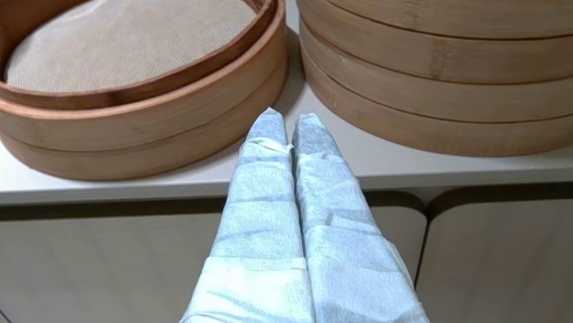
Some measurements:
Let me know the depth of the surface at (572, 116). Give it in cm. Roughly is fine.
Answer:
approx. 36 cm
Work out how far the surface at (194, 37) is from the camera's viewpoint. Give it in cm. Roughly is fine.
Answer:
approx. 45 cm
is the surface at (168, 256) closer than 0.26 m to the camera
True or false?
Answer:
false
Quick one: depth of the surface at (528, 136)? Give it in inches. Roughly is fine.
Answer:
approx. 14 in
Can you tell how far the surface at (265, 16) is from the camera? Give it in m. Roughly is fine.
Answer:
approx. 0.39 m
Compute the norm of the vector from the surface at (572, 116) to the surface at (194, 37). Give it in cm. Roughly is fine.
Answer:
approx. 30 cm
